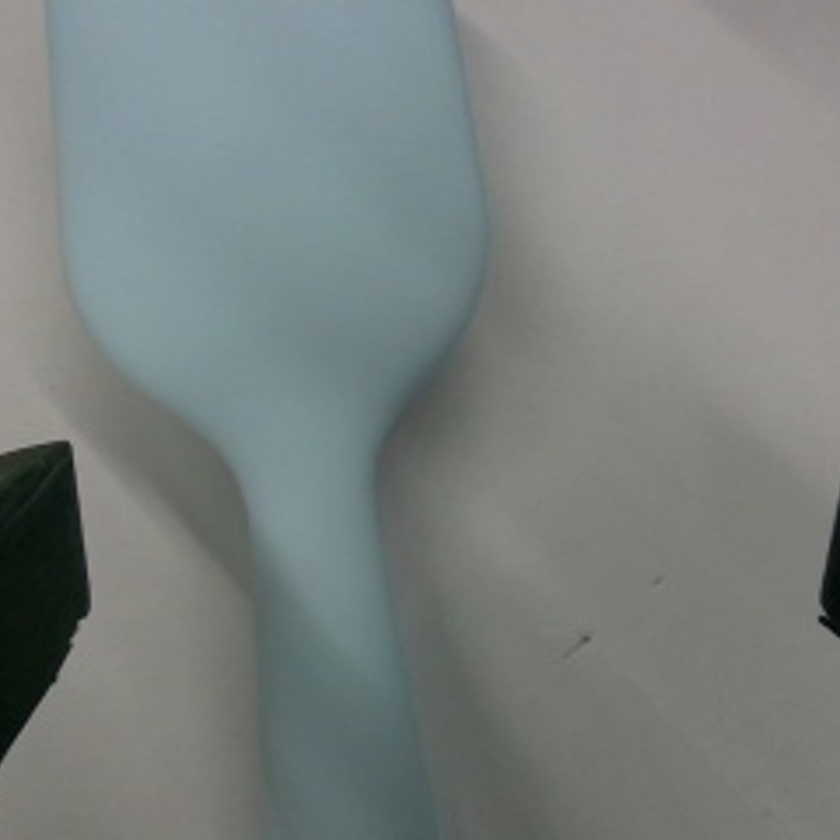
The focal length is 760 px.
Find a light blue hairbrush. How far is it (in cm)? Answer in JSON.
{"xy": [274, 190], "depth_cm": 12.4}
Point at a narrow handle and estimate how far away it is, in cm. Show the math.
Position in the image: (341, 743)
Edge pixels: (259, 658), (398, 646)
Size in pixels = sqrt((398 - 259)^2 + (658 - 646)^2) = 140 px
Physical size: about 2.2 cm
Depth = focal length * physical size / size in pixels = 760 * 2.2 / 140 = 11.9 cm
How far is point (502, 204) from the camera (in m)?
0.165
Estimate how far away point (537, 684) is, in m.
0.139
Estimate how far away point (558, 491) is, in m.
0.148
